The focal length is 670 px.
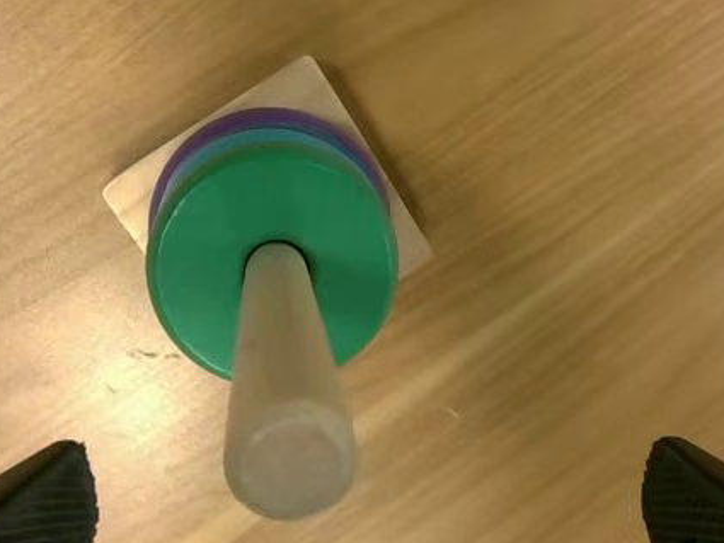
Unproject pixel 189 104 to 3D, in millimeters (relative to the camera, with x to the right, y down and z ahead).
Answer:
(-61, -59, 235)

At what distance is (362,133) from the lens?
0.247 meters

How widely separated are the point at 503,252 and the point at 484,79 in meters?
0.068

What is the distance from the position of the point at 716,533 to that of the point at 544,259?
0.681 ft

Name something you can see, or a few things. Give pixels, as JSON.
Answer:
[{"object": "dark green ring", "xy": [196, 249]}, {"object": "pale peg", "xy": [287, 400]}]

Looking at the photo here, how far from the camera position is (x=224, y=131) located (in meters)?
0.190

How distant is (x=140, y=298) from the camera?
24.6 cm

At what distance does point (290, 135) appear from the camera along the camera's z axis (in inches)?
6.71

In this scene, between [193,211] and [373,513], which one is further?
[373,513]

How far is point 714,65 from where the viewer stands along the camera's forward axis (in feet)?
0.866

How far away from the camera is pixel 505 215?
10.34 inches

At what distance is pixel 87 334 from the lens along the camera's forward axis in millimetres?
246

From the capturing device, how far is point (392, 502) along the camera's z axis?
0.281 metres

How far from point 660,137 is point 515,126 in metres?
0.062

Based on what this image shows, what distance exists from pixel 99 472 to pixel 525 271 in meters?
0.184

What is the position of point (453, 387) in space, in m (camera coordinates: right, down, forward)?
(0.038, 0.047, 0.275)

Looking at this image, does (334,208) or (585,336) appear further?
(585,336)

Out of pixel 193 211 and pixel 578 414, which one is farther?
pixel 578 414
